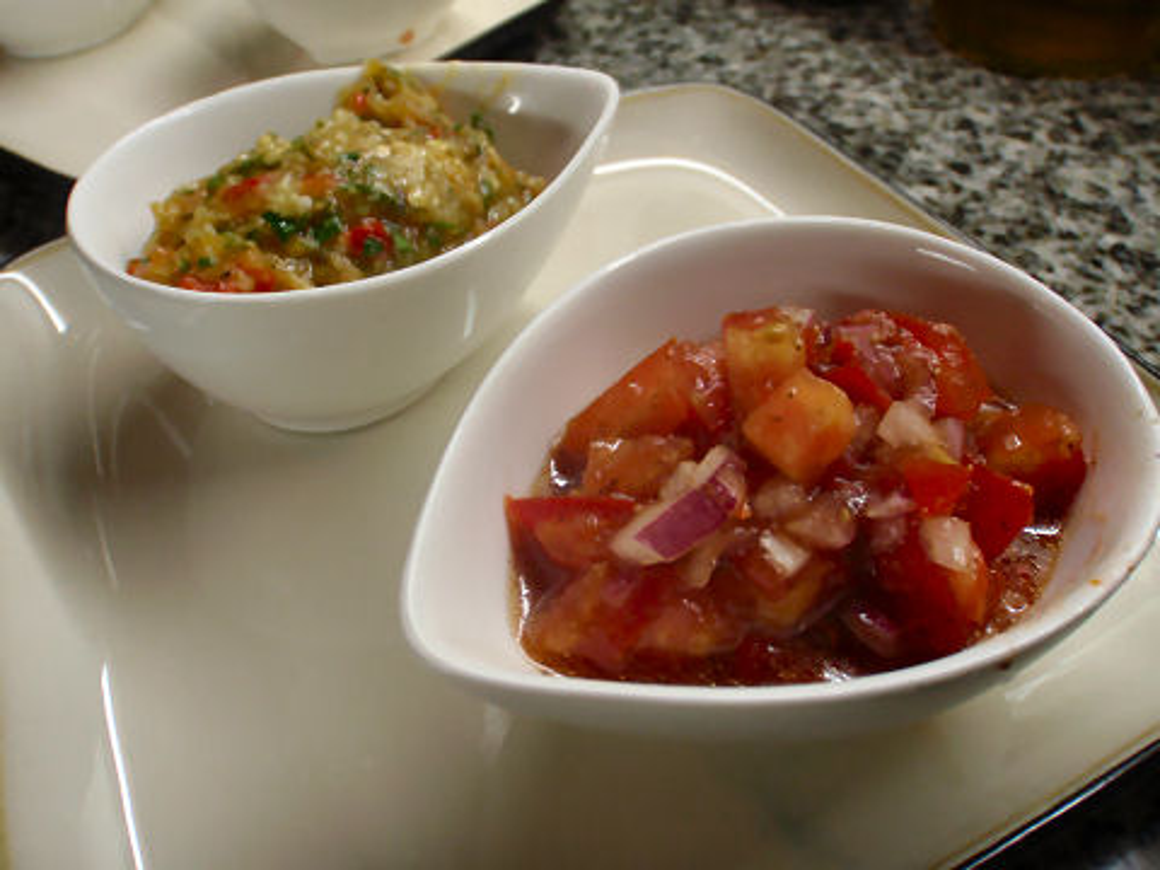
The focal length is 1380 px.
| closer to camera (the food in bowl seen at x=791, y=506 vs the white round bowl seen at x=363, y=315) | The food in bowl |
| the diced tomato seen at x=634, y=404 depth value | 23.7 cm |
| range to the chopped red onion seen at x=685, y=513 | 21.5 cm |
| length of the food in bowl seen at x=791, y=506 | 9.2 cm |
